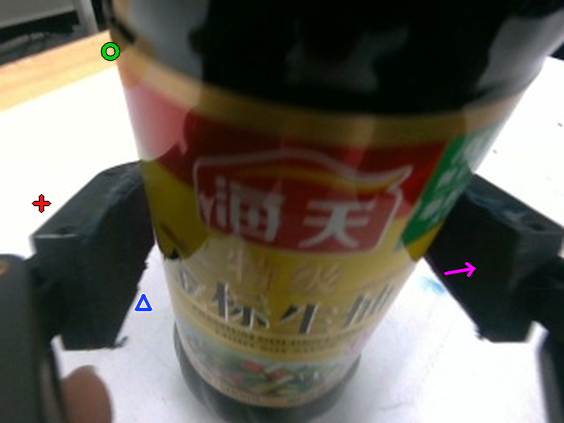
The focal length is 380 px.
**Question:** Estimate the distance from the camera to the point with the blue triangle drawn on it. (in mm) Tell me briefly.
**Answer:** Looks like 161 mm.

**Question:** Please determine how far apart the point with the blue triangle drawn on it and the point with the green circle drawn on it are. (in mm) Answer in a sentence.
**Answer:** I'd say 271 mm.

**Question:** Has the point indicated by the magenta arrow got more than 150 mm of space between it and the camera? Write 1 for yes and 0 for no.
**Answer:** 0

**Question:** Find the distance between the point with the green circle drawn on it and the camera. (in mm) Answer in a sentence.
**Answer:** It's roughly 336 mm from the lens.

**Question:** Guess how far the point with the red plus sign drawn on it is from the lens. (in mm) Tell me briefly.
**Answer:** 192 mm.

